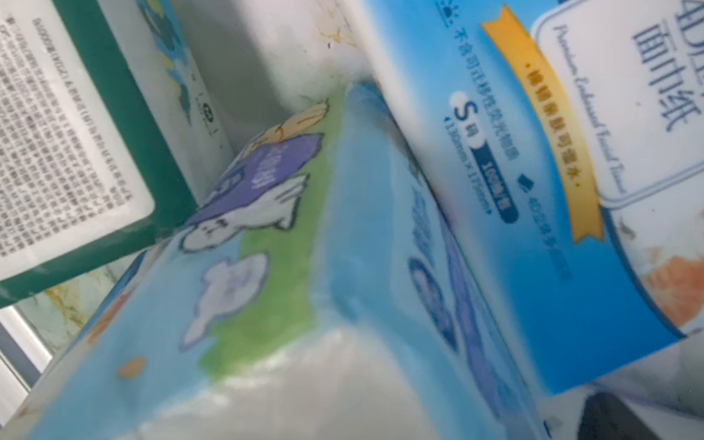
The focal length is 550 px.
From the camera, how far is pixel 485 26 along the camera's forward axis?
122mm

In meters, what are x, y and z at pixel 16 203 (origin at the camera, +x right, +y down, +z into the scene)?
(-0.089, -0.005, 0.146)

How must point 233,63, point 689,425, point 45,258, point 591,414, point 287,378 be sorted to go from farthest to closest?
point 689,425, point 233,63, point 45,258, point 591,414, point 287,378

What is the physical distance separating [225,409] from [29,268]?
0.112 meters

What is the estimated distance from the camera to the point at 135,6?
0.146 meters

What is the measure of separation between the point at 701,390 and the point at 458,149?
0.547 feet

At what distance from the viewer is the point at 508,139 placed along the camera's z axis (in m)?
0.131

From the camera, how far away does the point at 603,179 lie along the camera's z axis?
0.436 ft

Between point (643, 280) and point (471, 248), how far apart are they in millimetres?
43

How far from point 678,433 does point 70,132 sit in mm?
226

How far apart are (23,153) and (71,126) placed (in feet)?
0.050

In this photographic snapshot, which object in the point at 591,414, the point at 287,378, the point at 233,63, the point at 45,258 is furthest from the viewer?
the point at 233,63

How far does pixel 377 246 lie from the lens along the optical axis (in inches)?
3.32

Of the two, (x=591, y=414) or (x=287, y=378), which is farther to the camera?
(x=591, y=414)

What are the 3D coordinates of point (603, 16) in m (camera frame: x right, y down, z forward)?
(0.057, -0.043, 0.120)

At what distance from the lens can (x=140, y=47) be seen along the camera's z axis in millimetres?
144

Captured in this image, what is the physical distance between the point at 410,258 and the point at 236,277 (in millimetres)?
27

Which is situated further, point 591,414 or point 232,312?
point 591,414

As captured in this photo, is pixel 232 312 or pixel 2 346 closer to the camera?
pixel 232 312

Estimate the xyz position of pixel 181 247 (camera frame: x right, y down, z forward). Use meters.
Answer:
(-0.035, 0.005, 0.117)

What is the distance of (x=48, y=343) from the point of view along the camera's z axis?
22.6 cm

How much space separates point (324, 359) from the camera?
6.7cm

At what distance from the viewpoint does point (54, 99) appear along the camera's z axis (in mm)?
136
